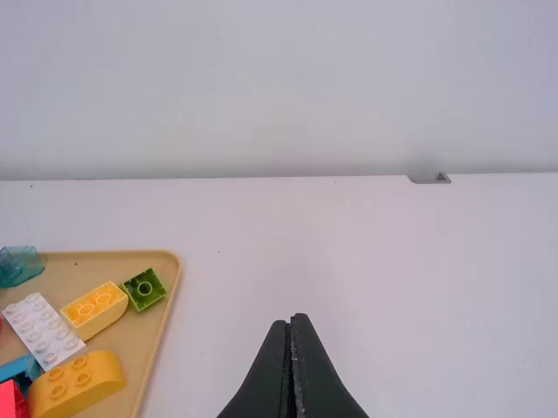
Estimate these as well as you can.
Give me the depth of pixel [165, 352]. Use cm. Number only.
29.8
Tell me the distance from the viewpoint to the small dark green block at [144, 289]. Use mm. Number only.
342
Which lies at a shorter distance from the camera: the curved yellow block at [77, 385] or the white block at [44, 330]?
curved yellow block
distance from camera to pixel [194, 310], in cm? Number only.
33.6
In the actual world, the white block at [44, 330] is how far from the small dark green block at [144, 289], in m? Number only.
0.087
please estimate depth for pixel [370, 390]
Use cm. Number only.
26.7
